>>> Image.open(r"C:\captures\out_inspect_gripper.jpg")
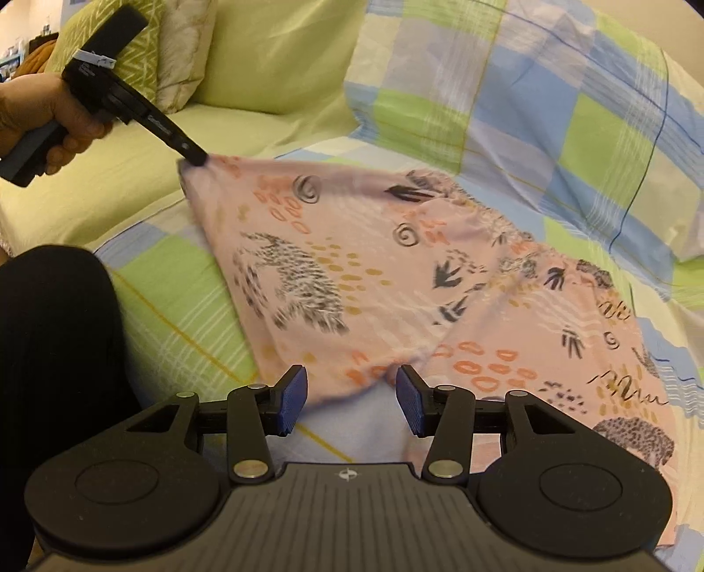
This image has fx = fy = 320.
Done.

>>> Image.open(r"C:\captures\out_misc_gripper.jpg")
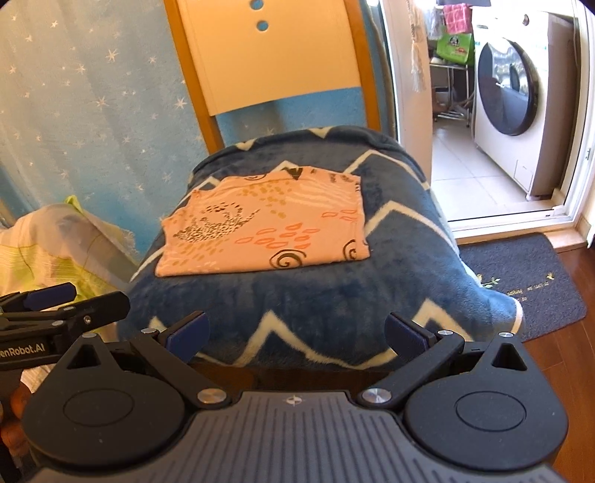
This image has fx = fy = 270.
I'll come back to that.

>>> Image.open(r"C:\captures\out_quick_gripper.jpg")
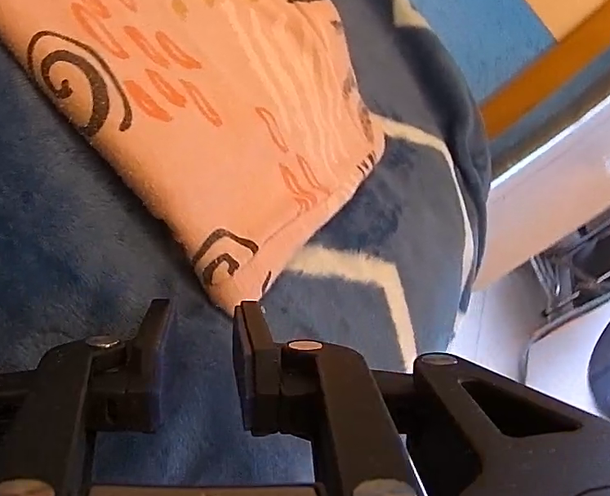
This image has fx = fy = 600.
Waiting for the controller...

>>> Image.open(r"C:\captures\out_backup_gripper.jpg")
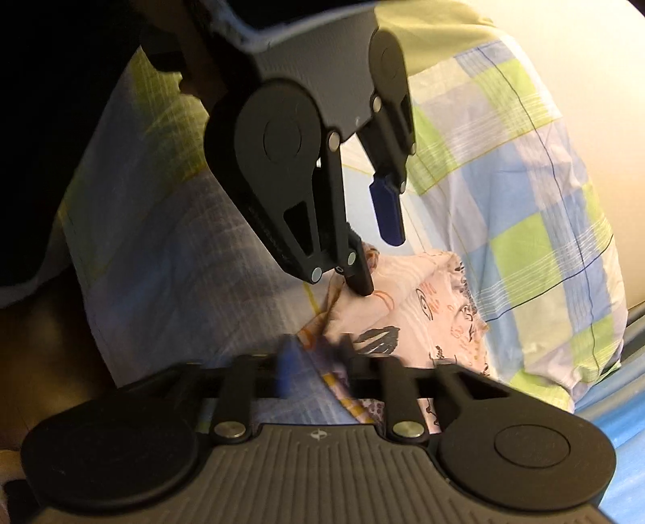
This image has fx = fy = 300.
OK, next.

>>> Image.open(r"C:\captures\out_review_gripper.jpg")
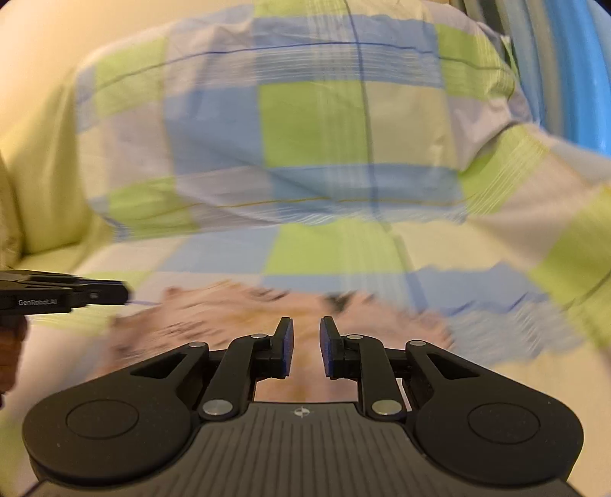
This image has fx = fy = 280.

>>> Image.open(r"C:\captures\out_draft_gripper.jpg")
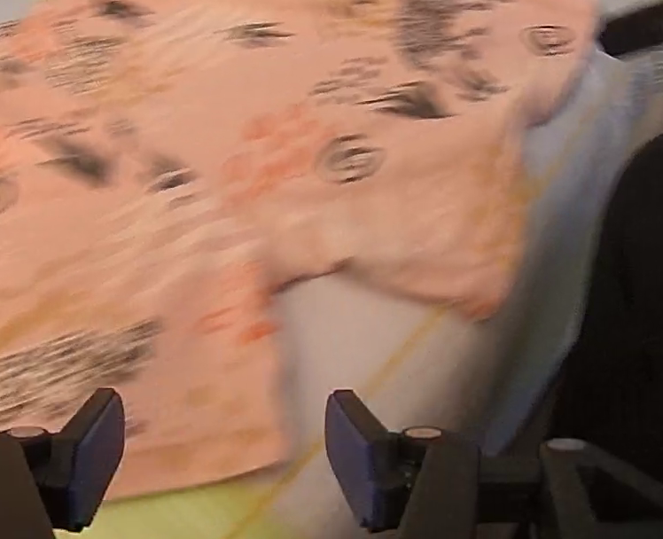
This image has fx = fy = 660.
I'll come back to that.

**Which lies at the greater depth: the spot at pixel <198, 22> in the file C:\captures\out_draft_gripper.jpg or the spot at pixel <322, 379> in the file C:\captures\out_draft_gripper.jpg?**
the spot at pixel <198, 22> in the file C:\captures\out_draft_gripper.jpg

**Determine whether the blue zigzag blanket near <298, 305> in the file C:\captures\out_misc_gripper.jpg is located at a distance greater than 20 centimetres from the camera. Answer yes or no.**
yes

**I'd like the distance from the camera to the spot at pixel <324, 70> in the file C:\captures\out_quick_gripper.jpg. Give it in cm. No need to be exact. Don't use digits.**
twenty-nine centimetres

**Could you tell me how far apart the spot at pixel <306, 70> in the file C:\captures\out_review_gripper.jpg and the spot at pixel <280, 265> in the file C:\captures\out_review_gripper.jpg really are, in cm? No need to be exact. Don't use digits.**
thirty-two centimetres

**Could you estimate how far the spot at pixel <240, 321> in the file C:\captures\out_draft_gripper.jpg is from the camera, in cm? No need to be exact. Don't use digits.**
twenty-seven centimetres

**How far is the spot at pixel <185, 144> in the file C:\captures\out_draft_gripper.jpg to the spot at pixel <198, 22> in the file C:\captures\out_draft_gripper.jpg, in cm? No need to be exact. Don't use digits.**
eleven centimetres

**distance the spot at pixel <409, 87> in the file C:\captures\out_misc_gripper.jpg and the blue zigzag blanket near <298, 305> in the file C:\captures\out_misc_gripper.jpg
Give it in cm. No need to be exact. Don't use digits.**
forty-nine centimetres

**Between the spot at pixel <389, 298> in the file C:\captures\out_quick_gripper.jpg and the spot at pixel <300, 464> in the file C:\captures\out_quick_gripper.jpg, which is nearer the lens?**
the spot at pixel <300, 464> in the file C:\captures\out_quick_gripper.jpg

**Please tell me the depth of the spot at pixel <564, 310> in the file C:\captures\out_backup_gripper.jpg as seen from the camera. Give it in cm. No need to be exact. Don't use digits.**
fifty-five centimetres

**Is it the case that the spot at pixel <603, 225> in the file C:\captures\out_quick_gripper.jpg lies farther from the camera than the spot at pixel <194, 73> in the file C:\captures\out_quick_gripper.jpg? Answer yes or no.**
yes

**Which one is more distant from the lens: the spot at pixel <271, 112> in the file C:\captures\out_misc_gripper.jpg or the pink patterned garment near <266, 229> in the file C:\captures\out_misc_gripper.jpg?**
the spot at pixel <271, 112> in the file C:\captures\out_misc_gripper.jpg

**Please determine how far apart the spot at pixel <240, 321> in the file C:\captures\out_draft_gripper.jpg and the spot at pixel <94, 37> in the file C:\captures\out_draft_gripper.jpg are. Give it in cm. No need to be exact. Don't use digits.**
twenty-four centimetres

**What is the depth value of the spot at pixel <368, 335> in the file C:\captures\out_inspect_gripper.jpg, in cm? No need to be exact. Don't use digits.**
twenty-two centimetres

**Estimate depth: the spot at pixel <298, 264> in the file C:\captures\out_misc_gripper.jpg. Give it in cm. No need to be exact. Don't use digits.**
thirty centimetres

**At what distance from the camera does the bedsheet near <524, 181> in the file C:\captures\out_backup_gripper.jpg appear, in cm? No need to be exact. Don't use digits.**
fifty-two centimetres

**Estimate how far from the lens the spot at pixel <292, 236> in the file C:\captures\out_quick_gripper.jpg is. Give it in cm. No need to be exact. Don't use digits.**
twenty-two centimetres

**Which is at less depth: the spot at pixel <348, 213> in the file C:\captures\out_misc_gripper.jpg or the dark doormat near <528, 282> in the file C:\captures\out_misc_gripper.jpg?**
the spot at pixel <348, 213> in the file C:\captures\out_misc_gripper.jpg

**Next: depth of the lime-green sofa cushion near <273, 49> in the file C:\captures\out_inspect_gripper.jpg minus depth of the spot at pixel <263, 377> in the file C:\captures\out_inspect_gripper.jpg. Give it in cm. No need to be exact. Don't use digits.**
thirty-six centimetres

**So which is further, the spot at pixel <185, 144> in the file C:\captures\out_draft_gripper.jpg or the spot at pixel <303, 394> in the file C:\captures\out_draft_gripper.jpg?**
the spot at pixel <185, 144> in the file C:\captures\out_draft_gripper.jpg

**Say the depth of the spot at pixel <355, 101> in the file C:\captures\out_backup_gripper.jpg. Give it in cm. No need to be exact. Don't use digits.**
eleven centimetres

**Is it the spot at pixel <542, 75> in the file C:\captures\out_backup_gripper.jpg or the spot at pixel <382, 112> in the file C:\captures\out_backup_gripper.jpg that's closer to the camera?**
the spot at pixel <382, 112> in the file C:\captures\out_backup_gripper.jpg

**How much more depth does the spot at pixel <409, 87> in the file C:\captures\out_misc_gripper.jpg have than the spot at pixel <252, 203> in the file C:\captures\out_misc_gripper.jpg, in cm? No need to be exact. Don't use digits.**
seven centimetres

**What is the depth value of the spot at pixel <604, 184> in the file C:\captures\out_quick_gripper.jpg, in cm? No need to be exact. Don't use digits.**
fifty-two centimetres

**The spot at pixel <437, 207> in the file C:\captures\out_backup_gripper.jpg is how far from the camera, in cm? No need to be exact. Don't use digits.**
sixty-one centimetres

